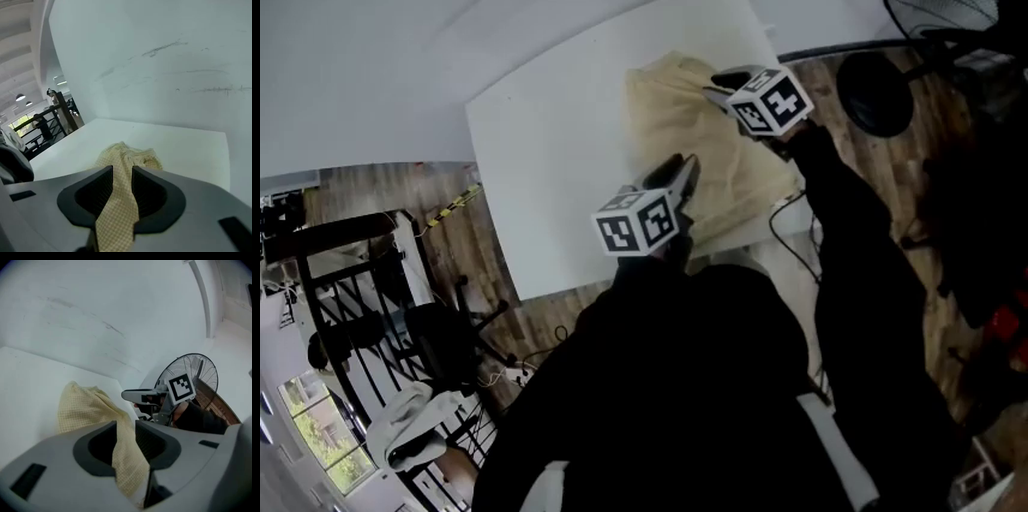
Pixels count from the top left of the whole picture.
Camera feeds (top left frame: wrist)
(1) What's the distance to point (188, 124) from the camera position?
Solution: Point (188, 124) has a depth from the camera of 312 mm.
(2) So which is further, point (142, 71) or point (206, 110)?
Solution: Of point (142, 71) and point (206, 110), the one sitting further away is point (142, 71).
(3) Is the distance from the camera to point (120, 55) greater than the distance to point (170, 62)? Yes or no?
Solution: Yes.
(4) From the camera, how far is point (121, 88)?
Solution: From the viewpoint of this photo, point (121, 88) is 438 mm away.
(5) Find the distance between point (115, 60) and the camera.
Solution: Along the camera's viewing axis, point (115, 60) is 370 mm out.
